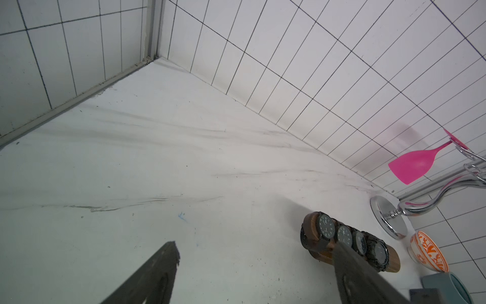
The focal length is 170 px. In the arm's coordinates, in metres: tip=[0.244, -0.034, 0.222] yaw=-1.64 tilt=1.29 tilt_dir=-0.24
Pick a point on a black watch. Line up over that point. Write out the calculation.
Black watch: at (377, 251)
Spot straight below the gripper: (171, 294)
Gap right in the image: about 0.343 m
Gap up in the image: about 0.072 m
Image right, in the arm's axes = (cos(yaw), sin(yaw)) = (cos(-1.64), sin(-1.64)) = (-0.069, -0.998)
Image up, in the arm's axes = (-sin(yaw), cos(yaw)) = (0.998, -0.069)
Move = gap right * image right + gap up * image up = 0.343 * (-0.069, -0.998) + 0.072 * (0.998, -0.069) = (0.048, -0.347) m
Goal = tip + move = (0.244, -0.034) + (0.048, -0.347) = (0.292, -0.381) m
Distance to move = sqrt(0.048^2 + (-0.347)^2) = 0.350 m
Lined up before the move (within 0.02 m)? 0.350 >= 0.02, so no
